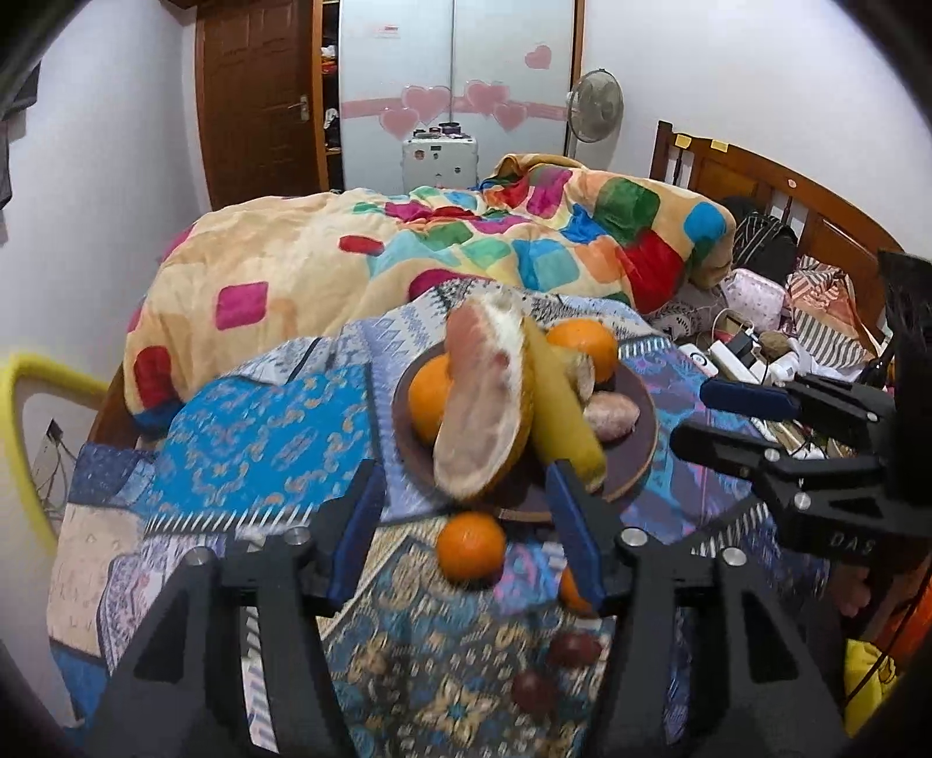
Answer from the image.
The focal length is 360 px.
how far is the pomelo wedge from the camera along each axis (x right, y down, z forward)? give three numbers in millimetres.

(8, 16, 183)

